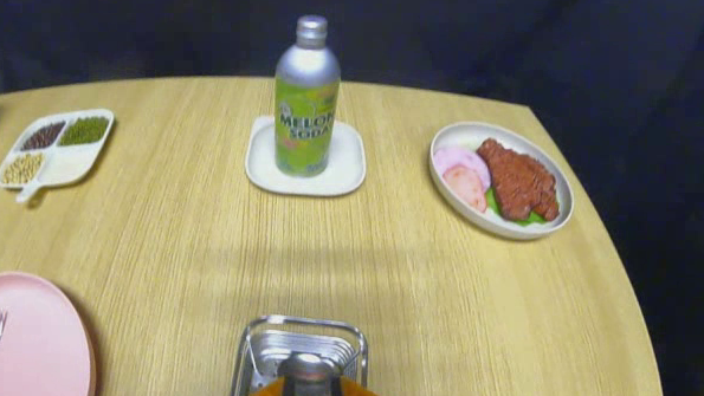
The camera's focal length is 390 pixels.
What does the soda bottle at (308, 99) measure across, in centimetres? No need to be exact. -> 6 cm
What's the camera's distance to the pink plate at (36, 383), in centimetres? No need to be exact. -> 25 cm
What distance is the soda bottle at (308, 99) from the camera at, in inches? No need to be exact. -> 13 in
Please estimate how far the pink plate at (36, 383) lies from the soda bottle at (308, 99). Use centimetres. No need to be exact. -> 39 cm
